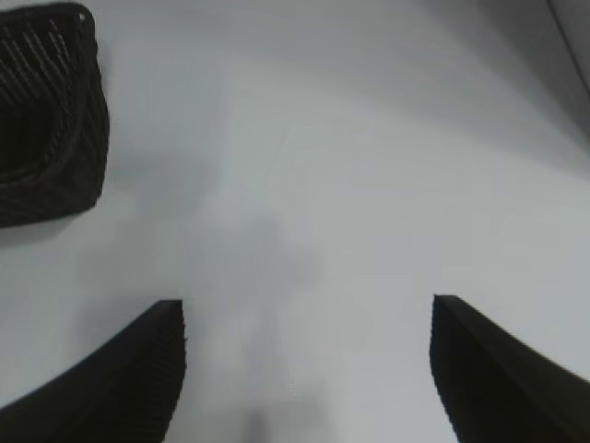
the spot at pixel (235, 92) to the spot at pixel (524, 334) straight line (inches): 13.1
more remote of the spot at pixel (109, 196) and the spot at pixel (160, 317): spot at pixel (109, 196)
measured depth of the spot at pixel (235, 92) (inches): 18.7
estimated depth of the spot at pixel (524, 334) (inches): 13.3
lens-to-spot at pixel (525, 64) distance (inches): 19.6
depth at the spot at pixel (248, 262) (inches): 14.9
